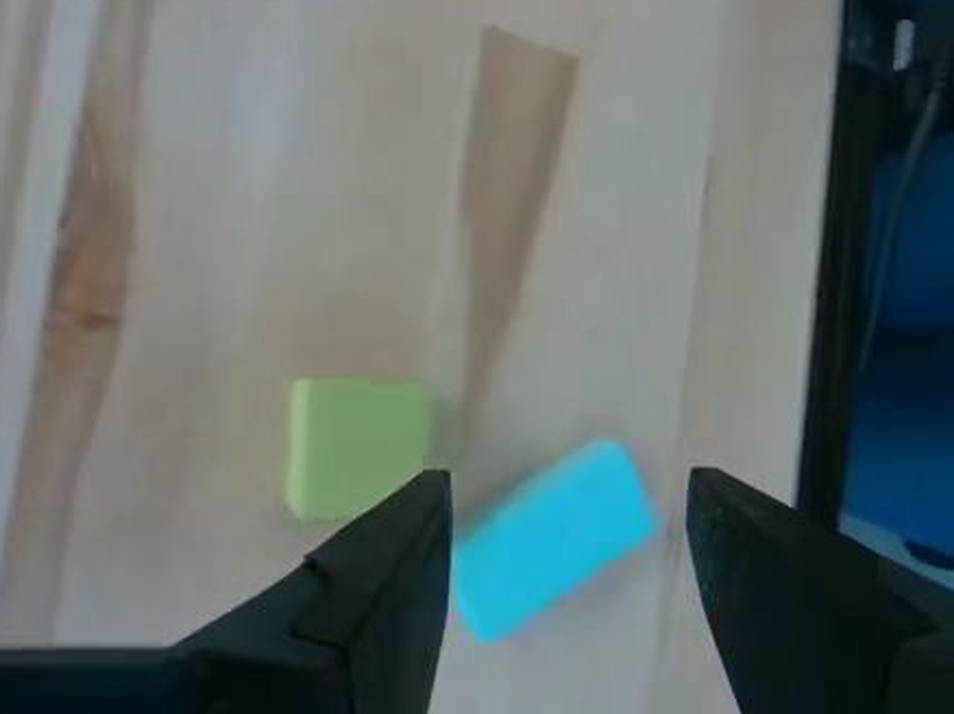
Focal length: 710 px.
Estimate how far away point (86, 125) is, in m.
0.162
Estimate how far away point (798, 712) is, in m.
0.075
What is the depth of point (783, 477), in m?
0.242
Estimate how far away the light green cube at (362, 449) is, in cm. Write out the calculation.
True size ≈ 3.7 cm
Edges: (288, 449), (430, 449)
Size in the image = 430 - 288 = 142 px
Distance = focal length × true size / size in the image = 710 × 3.7 / 142 = 18.5 cm
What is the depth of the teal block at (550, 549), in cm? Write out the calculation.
True size ≈ 3.2 cm
Edges: (510, 491), (576, 585)
Size in the image = √((576 - 510)² + (585 - 491)²) = 115 px
Distance = focal length × true size / size in the image = 710 × 3.2 / 115 = 19.8 cm
